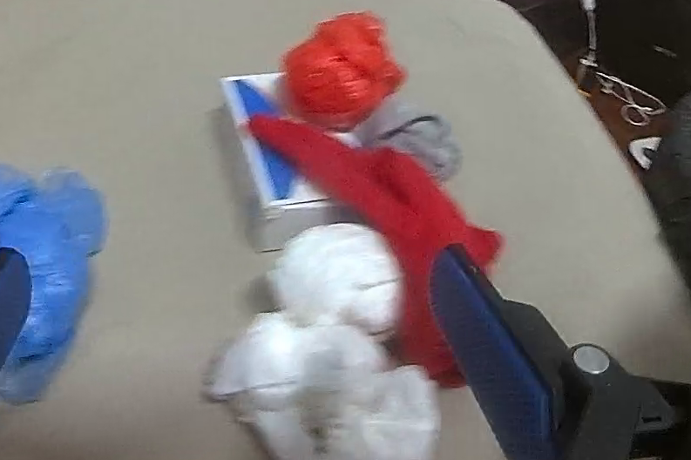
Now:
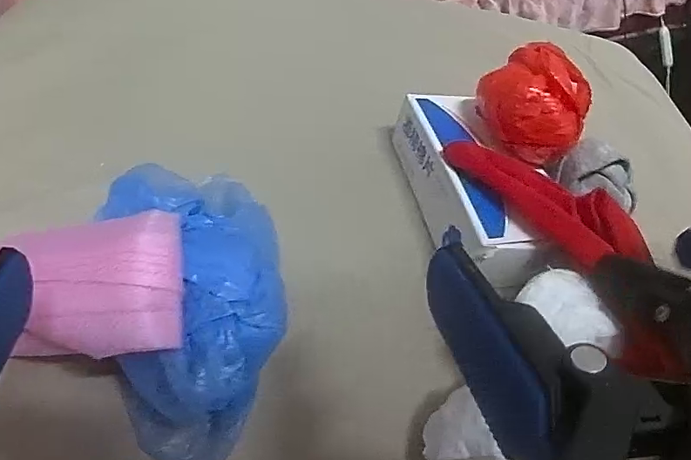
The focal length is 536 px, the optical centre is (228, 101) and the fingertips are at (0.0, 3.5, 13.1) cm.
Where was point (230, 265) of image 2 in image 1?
[40, 237]
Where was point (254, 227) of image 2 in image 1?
[73, 207]
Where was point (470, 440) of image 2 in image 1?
[237, 375]
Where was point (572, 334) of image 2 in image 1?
[329, 283]
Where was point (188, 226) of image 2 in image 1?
[11, 210]
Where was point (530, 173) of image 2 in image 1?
[323, 138]
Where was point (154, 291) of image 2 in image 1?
out of view
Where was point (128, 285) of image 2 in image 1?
out of view
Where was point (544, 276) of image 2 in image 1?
[315, 230]
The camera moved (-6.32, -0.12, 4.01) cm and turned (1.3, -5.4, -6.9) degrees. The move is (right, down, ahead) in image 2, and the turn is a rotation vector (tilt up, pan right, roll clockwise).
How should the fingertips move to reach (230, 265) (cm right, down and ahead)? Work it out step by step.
Match in image 1: (40, 237)
Lens distortion: too large to triangulate
Estimated depth: about 16.2 cm
Right of the camera = (x - centre x) * depth / focal length = (230 - 228) * 16.2 / 536 = 0.1 cm
Down from the camera = (y - centre y) * depth / focal length = (265 - 101) * 16.2 / 536 = 5.0 cm
Offset = (right, down, depth) - fingertips = (0.1, 5.0, 16.2) - (0.0, 3.5, 13.1) = (0.1, 1.5, 3.1) cm
Between the fingers? no
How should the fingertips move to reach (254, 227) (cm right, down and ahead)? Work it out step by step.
Match in image 1: (73, 207)
Lens distortion: small
Without the rotation = (73, 207) rotated by (-1.3, 5.4, 6.9) degrees = (114, 201)
Parallax in x = 114 - 254 = -140 px
Pixels from centre = 114 - 228 = -114 px
Depth = (focal length * move right - pixels from centre * move ahead) / parallax = (536 * (-6.32) - (-114) * 4.01) / (-140) = (-3387.52 - (-457.14)) / (-140) = -2930.38 / (-140) = 20.9 cm
Right of the camera = (x - centre x) * depth / focal length = (254 - 228) * 20.9 / 536 = 1.0 cm
Down from the camera = (y - centre y) * depth / focal length = (227 - 101) * 20.9 / 536 = 4.9 cm
Offset = (right, down, depth) - fingertips = (1.0, 4.9, 20.9) - (0.0, 3.5, 13.1) = (1.0, 1.4, 7.8) cm
Between the fingers? no
